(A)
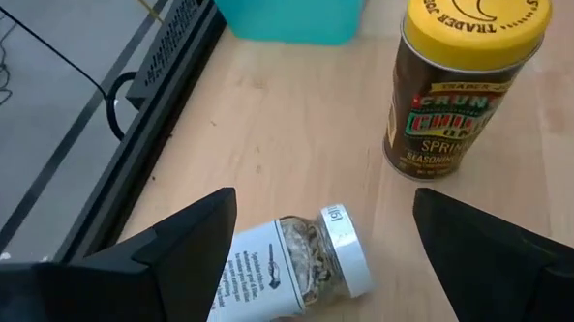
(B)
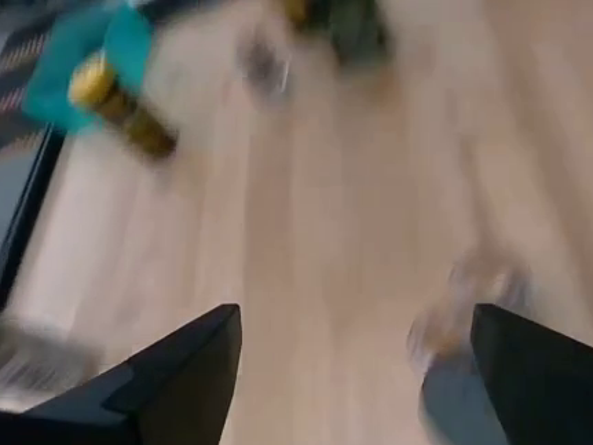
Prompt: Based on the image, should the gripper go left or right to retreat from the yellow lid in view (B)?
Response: right

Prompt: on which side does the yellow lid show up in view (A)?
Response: right

